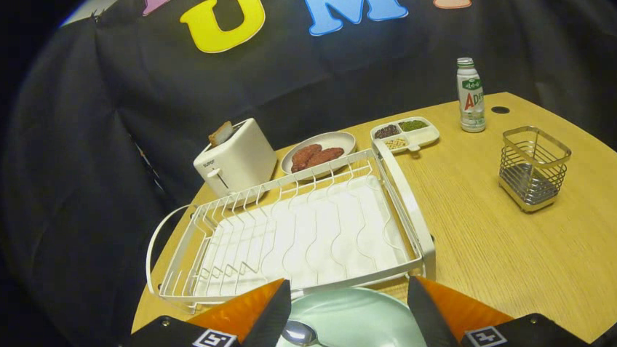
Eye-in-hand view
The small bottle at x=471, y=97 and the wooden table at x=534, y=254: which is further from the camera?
small bottle
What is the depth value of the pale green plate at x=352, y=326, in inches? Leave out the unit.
8.0
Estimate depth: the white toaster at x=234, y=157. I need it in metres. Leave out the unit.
0.484
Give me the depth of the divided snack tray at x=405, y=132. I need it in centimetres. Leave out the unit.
51.1
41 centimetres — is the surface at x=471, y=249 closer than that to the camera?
Yes
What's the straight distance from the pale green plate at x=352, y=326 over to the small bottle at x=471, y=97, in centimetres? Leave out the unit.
50.8
